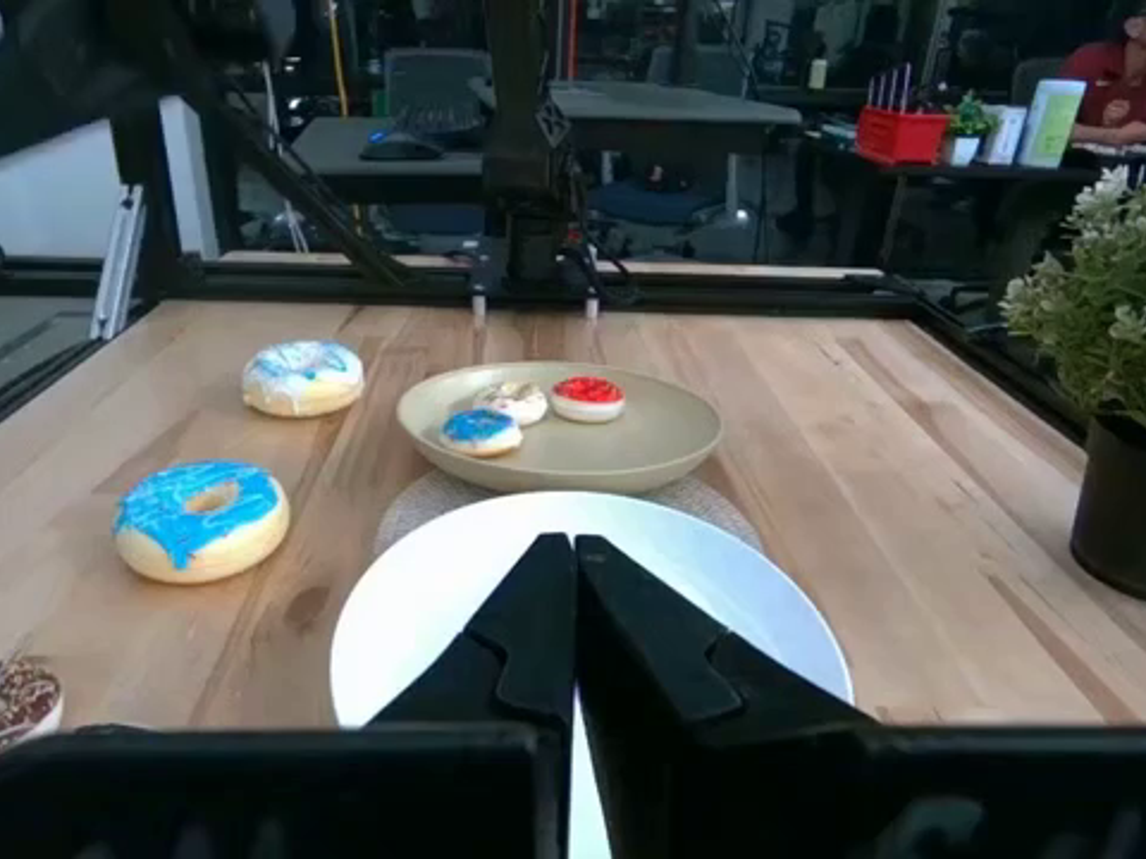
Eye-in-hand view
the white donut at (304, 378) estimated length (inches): 3.2
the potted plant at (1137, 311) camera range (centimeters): 32.0
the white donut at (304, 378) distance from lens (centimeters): 52.5
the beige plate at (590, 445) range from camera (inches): 19.0
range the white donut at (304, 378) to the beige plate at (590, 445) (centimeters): 19.8
